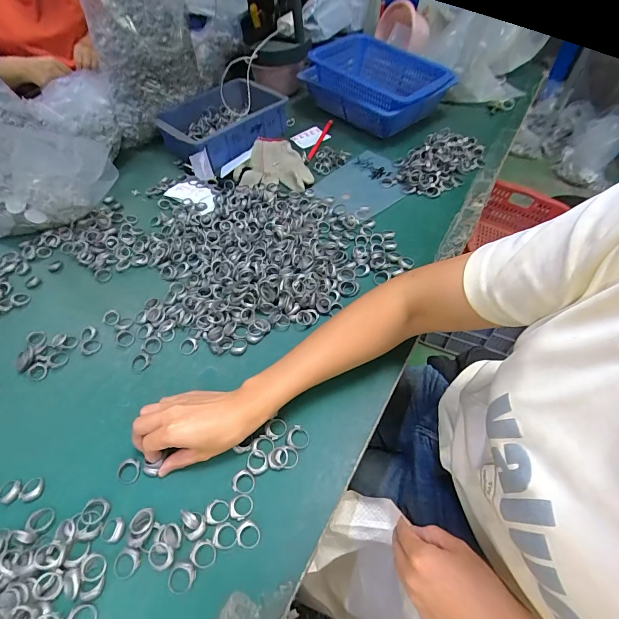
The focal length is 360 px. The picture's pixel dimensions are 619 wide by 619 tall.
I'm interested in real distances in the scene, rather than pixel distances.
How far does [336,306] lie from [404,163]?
0.37 meters

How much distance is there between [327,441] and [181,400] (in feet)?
0.53

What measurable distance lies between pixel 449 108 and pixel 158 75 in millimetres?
643

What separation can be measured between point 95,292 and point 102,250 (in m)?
0.09

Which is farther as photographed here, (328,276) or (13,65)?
(13,65)

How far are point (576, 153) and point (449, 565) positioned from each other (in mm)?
2269

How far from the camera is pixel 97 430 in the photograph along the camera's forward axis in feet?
1.34

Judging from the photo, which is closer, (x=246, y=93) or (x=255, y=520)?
(x=255, y=520)

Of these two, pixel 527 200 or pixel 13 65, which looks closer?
pixel 13 65

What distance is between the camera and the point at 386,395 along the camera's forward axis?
1.355 ft

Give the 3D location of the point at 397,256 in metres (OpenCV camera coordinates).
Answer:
(0.134, -0.081, 0.544)

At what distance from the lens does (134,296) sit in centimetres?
53.6

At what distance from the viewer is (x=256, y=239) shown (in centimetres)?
57.6

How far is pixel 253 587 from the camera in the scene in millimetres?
314

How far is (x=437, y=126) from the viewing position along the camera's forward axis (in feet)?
2.48

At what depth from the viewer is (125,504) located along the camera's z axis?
0.36 meters

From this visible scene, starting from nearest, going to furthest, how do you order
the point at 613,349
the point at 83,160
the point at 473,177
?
the point at 613,349
the point at 83,160
the point at 473,177

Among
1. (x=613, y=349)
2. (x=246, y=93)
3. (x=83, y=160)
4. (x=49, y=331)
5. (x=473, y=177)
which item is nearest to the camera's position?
(x=613, y=349)

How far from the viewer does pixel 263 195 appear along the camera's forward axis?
2.113 ft

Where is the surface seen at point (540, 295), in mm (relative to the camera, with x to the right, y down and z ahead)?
(177, -10, 274)

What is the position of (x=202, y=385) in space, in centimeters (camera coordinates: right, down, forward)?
(-12.9, 9.2, 43.2)

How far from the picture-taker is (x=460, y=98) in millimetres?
820

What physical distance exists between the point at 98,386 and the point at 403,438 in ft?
1.39
